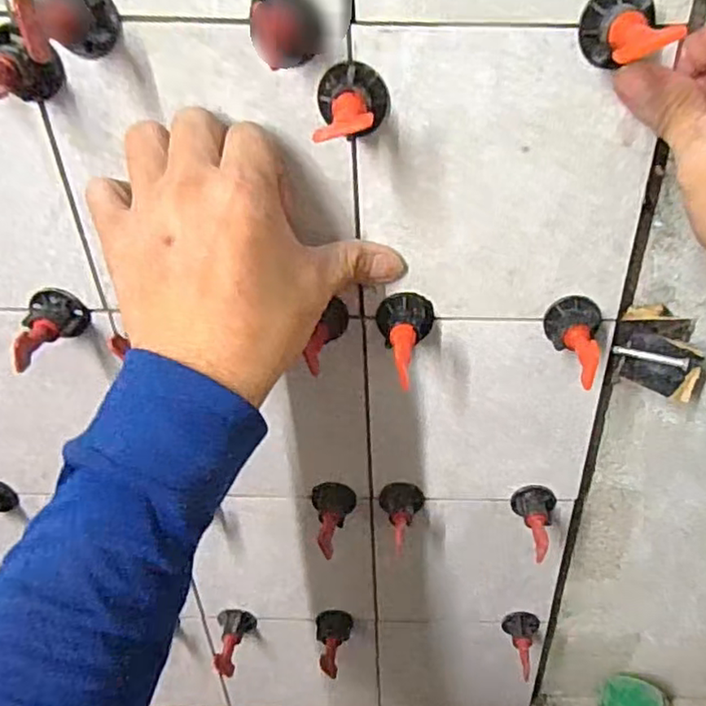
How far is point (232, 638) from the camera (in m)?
0.518
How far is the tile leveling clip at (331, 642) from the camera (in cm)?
53.1
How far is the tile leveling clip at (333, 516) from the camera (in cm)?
44.0
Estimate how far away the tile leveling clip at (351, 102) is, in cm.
27.9
